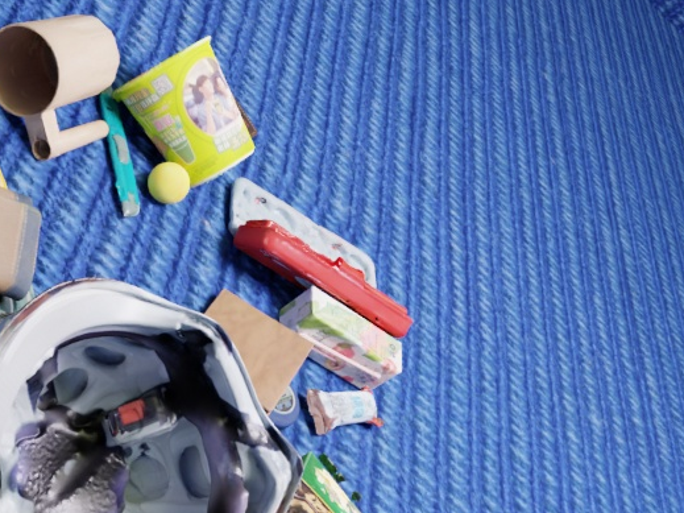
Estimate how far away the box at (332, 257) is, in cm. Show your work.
Opposite edges: (230, 205), (412, 321)
Actual size across the view ≈ 22.2 cm
Apparent size = √((412 - 230)² + (321 - 205)²) = 216 px
Focal length ≈ 1210 px
Distance = focal length × actual size / apparent size = 1210 × 22.2 / 216 = 124.4 cm
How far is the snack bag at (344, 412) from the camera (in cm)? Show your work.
Opposite edges: (308, 413), (376, 402)
Actual size across the view ≈ 6.6 cm
Apparent size = √((376 - 308)² + (413 - 402)²) = 69 px
Distance = focal length × actual size / apparent size = 1210 × 6.6 / 69 = 115.7 cm
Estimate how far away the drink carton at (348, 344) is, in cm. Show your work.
Opposite edges: (287, 303), (397, 374)
Actual size across the view ≈ 12.9 cm
Apparent size = √((397 - 287)² + (374 - 303)²) = 131 px
Distance = focal length × actual size / apparent size = 1210 × 12.9 / 131 = 119.2 cm
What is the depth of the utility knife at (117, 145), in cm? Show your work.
Opposite edges: (103, 90), (132, 216)
Actual size across the view ≈ 12.5 cm
Apparent size = √((132 - 103)² + (216 - 90)²) = 129 px
Distance = focal length × actual size / apparent size = 1210 × 12.5 / 129 = 117.2 cm
